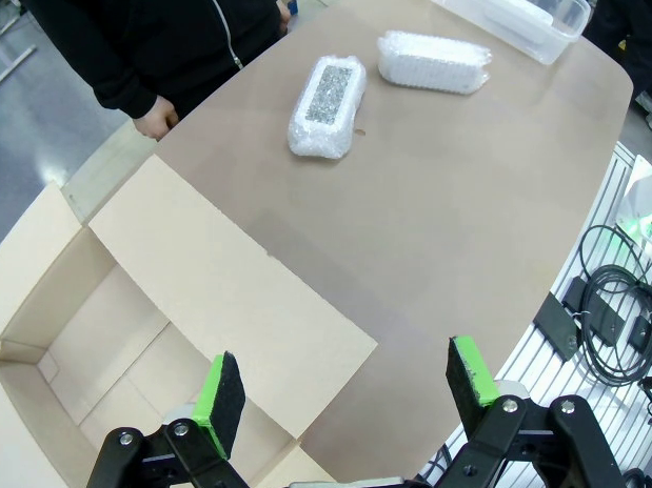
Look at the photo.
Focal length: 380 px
nearest pick (the spot at (107, 221), the spot at (463, 45)) = The spot at (107, 221)
farther from camera (the spot at (419, 417) vs the spot at (161, 41)) = The spot at (161, 41)
viewer distance to the spot at (34, 364) = 17.3 inches
range to the spot at (340, 249) = 19.4 inches
